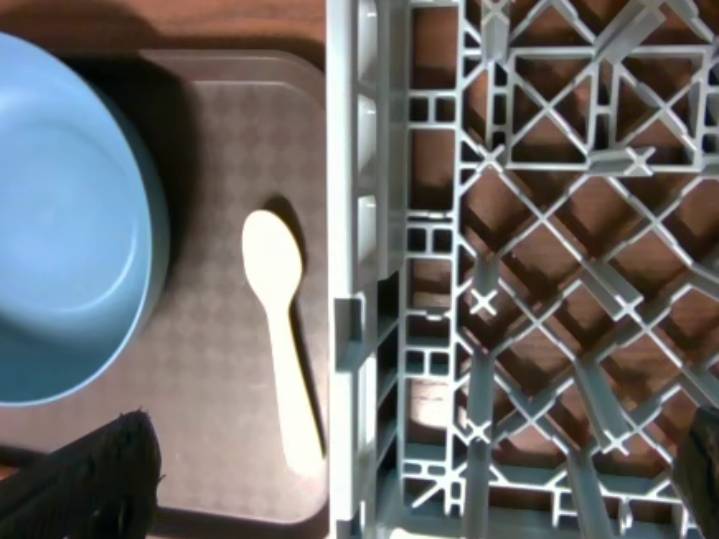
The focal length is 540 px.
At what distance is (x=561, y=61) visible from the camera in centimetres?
25.2

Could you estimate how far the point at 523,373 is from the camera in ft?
0.960

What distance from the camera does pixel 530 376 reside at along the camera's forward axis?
29.2 centimetres

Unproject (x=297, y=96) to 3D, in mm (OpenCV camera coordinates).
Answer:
(-33, -95, 297)

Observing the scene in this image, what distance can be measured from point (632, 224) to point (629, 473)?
0.454 ft

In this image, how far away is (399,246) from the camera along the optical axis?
0.891 feet

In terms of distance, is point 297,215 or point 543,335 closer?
point 543,335

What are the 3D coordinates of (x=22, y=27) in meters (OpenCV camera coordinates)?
(-0.200, -0.145, 0.334)

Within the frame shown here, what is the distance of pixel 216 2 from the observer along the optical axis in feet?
0.988

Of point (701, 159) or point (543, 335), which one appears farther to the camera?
point (543, 335)

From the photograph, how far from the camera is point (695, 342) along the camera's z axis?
26.7 centimetres

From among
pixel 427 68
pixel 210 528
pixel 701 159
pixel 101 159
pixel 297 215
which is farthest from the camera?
pixel 210 528

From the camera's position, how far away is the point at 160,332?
346 millimetres

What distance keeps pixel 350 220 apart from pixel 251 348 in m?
0.158

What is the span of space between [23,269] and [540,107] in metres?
0.329

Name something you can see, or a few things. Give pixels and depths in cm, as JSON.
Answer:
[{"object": "rack", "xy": [630, 211], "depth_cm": 26.1}]

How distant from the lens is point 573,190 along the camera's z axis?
0.253m

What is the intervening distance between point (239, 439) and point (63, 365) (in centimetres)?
11.4
